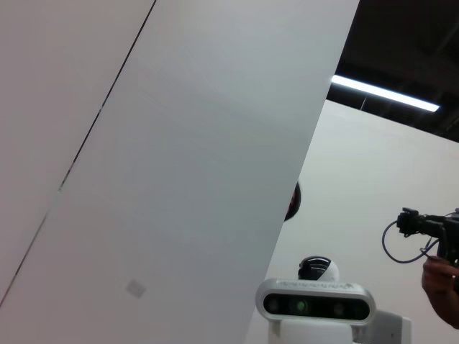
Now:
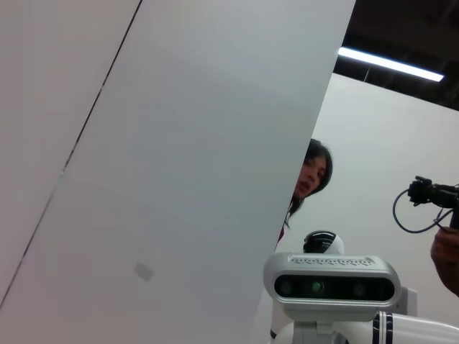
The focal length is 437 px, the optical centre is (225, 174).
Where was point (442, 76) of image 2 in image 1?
[438, 107]
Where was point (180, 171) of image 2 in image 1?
[175, 191]
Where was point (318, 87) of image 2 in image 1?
[311, 113]
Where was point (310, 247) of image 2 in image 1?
[305, 273]
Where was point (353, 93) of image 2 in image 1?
[350, 121]
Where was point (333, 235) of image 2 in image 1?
[328, 261]
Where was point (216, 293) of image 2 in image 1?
[207, 312]
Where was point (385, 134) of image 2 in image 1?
[381, 161]
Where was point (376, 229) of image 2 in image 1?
[372, 257]
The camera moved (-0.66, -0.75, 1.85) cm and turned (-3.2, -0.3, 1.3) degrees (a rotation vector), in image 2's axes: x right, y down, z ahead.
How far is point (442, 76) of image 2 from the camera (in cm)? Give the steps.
Same point in image 1: (438, 107)
Lens distortion: small
Corrected for the turn = (438, 107) rotated by (3.2, 0.3, -1.3) degrees = (441, 77)
Disparity in x = 441 - 442 = -1 px, too small to triangulate
Estimated depth ≈ 473.3 cm
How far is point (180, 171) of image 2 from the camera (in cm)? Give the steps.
Same point in image 1: (175, 191)
Lens distortion: small
Corrected for the turn = (175, 191) rotated by (3.2, 0.3, -1.3) degrees = (177, 168)
Disparity in x = 177 - 180 = -3 px, too small to triangulate
Estimated depth ≈ 79.4 cm
